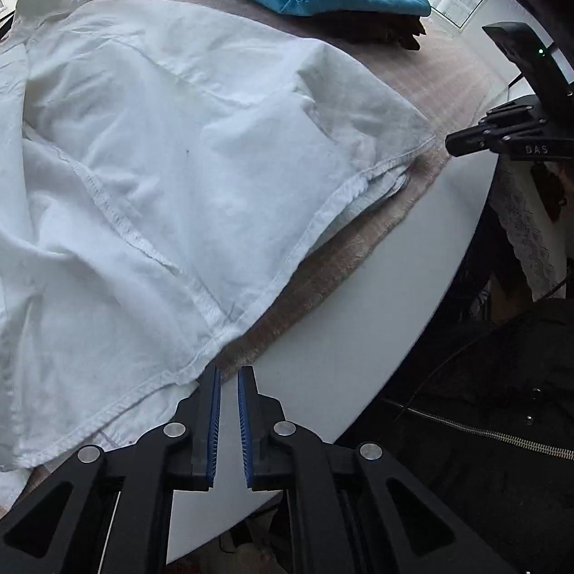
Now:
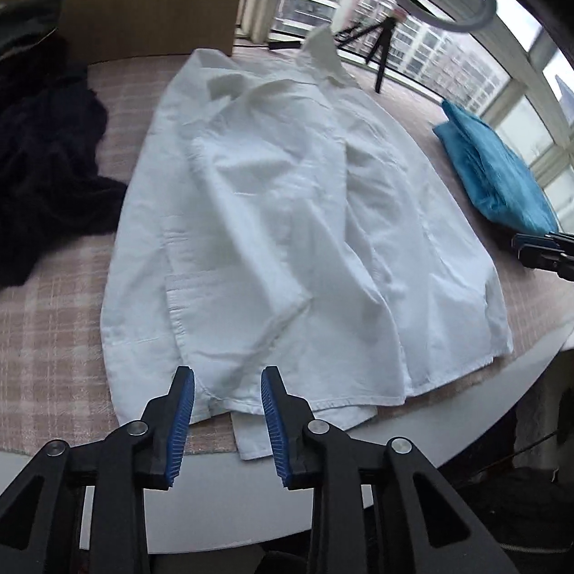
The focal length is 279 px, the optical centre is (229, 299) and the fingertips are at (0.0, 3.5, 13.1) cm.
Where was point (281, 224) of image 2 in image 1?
out of view
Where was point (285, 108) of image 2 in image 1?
out of view
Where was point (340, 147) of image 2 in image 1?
[14, 94]
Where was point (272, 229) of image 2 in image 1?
out of view
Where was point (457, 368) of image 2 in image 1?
[299, 230]
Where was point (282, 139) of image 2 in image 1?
out of view
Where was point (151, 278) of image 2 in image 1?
out of view
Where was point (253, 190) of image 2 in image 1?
out of view
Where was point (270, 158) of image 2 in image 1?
out of view
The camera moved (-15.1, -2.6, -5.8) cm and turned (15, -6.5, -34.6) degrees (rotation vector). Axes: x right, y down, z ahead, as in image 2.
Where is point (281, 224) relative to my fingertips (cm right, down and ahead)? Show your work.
Same point in image 1: out of view, so can't triangulate
Estimated depth ~ 20.2 cm
Right of the camera ~ 3.9 cm
Down from the camera ~ -5.6 cm
From the fingertips = (right, down, depth) - fingertips = (3.9, -5.6, 20.2) - (0.0, 3.5, 13.1) = (3.9, -9.1, 7.1) cm
Between the fingers? no
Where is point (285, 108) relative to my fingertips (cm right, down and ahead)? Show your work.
Same point in image 1: out of view, so can't triangulate
Estimated depth ~ 24.0 cm
Right of the camera ~ 5.9 cm
Down from the camera ~ -20.3 cm
From the fingertips = (right, down, depth) - fingertips = (5.9, -20.3, 24.0) - (0.0, 3.5, 13.1) = (5.9, -23.8, 10.9) cm
Between the fingers? no
